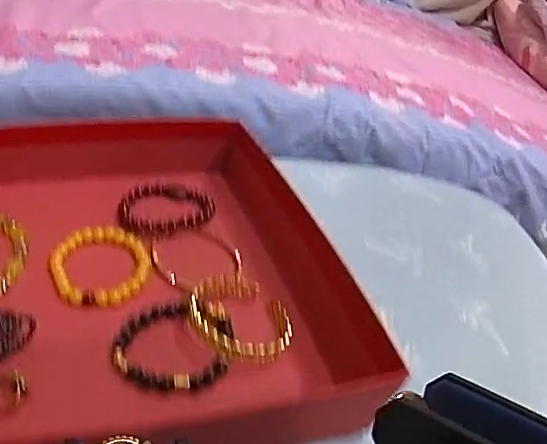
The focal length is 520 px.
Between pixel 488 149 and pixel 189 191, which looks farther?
pixel 488 149

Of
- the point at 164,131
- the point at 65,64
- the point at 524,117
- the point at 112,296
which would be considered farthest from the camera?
the point at 524,117

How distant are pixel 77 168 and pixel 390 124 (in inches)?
12.51

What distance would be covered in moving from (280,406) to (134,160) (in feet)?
0.776

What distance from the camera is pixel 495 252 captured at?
0.441 m

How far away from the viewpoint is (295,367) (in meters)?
0.276

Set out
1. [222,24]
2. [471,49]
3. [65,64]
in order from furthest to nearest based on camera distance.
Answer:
1. [471,49]
2. [222,24]
3. [65,64]

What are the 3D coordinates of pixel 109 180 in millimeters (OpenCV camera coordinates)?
(-119, -32, 371)

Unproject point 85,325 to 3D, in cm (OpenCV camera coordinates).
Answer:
(-10.0, 5.5, 26.0)

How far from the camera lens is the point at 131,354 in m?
0.254

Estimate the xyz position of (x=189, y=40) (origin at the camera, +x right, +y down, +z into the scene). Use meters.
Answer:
(-0.084, -0.209, 0.568)

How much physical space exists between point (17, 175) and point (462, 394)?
0.321m

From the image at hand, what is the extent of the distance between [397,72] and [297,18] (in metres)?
0.194

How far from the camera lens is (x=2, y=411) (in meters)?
0.205

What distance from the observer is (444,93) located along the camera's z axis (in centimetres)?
67.2

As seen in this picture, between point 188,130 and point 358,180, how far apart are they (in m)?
0.164

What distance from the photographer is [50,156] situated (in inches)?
13.51

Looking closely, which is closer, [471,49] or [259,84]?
[259,84]

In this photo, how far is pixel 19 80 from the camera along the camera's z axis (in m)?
0.409

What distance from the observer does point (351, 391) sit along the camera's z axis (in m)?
0.212

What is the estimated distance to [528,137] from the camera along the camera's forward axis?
0.671 meters

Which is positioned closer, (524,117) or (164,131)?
(164,131)

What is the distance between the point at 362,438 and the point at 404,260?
0.540 feet
